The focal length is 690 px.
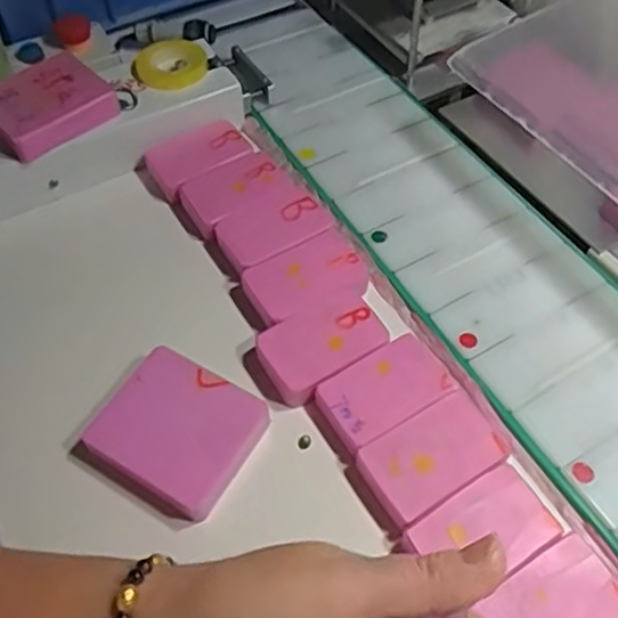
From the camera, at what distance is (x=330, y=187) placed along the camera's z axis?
19.57 inches

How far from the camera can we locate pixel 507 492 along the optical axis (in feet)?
1.16

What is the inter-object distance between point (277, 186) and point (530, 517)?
0.27m

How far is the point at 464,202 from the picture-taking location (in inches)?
18.99

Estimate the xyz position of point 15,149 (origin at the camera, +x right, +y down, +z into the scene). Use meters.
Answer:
(-0.193, -0.105, 0.452)

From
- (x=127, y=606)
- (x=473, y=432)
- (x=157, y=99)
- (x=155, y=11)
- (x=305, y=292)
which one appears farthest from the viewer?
(x=155, y=11)

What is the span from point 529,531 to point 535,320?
0.434ft

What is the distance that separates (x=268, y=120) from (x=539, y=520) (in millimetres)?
352

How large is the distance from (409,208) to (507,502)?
0.21 metres

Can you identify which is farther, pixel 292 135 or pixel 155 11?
pixel 155 11

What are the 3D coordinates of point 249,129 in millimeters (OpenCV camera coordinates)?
(-48, -144, 545)

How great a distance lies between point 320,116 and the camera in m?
0.54

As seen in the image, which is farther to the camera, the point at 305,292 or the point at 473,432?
the point at 305,292

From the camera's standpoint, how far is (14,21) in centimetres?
61.7

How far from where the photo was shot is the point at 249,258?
1.452 ft

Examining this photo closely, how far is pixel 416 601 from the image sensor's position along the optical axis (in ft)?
0.75

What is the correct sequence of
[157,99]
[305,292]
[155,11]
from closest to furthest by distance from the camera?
[305,292] < [157,99] < [155,11]

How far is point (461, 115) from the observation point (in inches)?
22.16

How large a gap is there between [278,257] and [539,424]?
18.3 cm

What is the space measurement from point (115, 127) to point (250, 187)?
0.349 ft

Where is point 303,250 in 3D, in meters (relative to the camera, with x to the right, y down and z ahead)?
(-0.003, -0.038, 0.443)

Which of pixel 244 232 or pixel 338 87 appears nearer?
pixel 244 232

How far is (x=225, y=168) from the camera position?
492 mm
